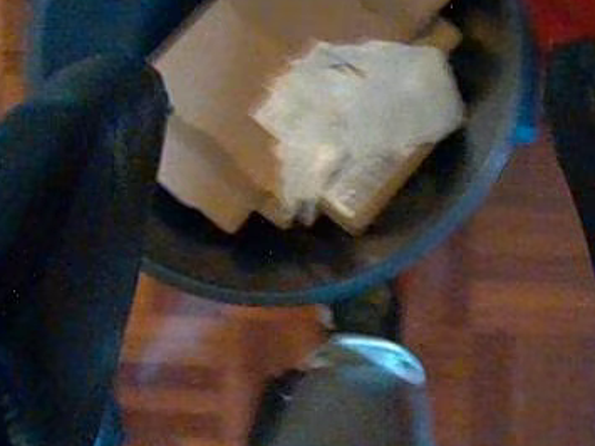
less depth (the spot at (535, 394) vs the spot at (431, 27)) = the spot at (431, 27)
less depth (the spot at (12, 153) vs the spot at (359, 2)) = the spot at (12, 153)
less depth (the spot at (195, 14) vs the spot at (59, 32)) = the spot at (59, 32)
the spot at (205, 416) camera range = 0.698 m
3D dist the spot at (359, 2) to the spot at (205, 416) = 0.439 m
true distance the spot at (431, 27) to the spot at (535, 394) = 0.363 m
